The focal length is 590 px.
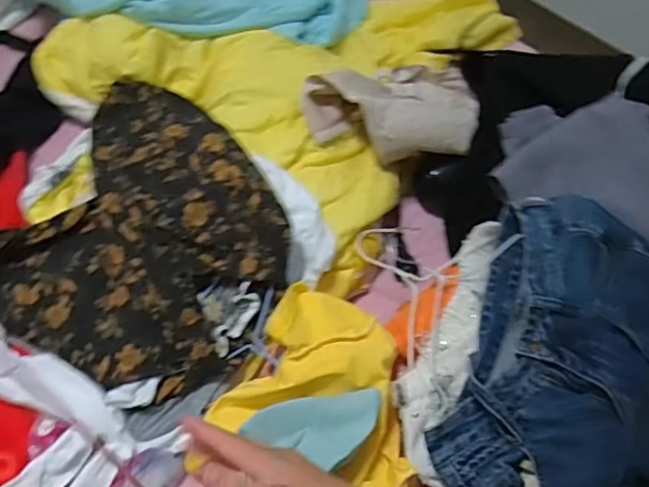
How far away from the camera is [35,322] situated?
2.293 ft

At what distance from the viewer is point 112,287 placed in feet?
2.34

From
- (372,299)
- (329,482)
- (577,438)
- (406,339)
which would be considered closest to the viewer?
(329,482)

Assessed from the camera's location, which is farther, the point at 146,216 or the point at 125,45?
the point at 125,45

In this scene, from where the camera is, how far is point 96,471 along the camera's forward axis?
0.65m

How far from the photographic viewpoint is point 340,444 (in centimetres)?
56.6

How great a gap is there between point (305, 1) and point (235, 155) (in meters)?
0.34

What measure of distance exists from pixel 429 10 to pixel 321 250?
0.55m

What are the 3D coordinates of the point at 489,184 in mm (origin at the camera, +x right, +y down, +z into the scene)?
(226, -81, 803)

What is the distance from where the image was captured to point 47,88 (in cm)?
88.4

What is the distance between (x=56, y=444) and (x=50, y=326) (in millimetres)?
133

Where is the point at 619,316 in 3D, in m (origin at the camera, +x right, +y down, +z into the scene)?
(0.350, 0.086, 0.687)

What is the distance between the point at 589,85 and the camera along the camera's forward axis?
0.89m

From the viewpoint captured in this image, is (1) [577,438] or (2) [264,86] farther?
(2) [264,86]

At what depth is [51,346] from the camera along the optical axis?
69.3 cm

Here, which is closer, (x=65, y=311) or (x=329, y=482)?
(x=329, y=482)

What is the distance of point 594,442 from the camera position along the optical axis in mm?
629

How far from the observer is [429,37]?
38.63 inches

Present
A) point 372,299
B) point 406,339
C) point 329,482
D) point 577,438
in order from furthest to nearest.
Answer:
point 372,299 → point 406,339 → point 577,438 → point 329,482

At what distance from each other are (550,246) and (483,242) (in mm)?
80

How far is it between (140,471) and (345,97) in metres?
0.50

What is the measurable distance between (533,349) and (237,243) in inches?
14.06

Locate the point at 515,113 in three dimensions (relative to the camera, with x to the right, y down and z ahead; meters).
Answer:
(0.273, -0.186, 0.835)
